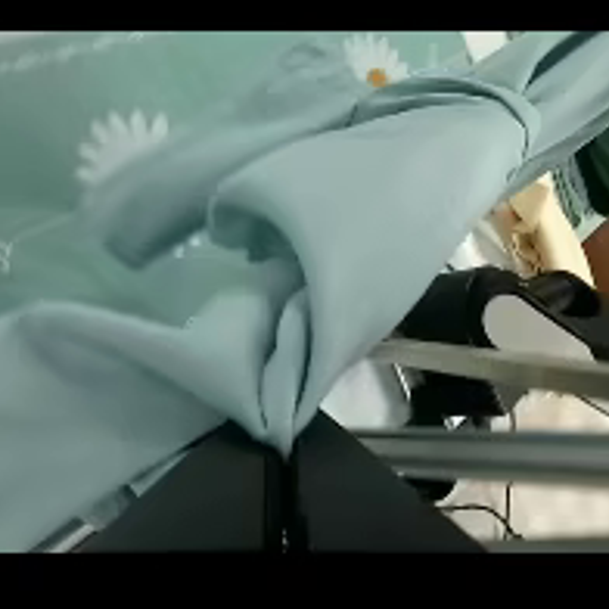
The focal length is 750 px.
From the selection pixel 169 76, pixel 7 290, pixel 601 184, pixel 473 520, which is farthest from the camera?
pixel 601 184

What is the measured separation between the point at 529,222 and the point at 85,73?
1.504ft

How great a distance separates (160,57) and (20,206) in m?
0.183

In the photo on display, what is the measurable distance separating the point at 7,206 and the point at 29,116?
0.071 metres

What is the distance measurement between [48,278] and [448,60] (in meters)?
0.558

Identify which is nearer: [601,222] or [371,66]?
[371,66]

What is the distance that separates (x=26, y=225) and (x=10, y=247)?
0.065 feet

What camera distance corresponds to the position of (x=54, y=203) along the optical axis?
0.519m

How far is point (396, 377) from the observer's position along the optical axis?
2.302ft

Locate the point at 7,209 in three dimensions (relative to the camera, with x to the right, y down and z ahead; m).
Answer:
(-0.198, -0.064, 0.496)

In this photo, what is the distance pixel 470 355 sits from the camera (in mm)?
565

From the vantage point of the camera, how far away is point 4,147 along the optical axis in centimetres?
50.4

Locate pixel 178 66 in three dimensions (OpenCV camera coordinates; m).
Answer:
(-0.103, -0.196, 0.613)

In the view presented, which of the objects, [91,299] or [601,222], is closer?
[91,299]

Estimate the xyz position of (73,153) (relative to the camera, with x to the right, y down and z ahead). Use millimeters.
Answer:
(-167, -109, 536)

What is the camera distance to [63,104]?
1.771 ft

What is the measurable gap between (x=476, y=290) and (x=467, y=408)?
0.105 metres

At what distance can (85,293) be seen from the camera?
0.520m

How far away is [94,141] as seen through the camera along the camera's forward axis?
0.550 metres

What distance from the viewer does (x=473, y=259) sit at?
2.581 ft

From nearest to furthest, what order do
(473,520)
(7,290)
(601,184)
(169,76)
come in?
(7,290) → (169,76) → (473,520) → (601,184)

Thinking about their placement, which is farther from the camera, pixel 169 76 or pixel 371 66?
pixel 371 66

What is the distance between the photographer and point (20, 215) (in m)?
0.501
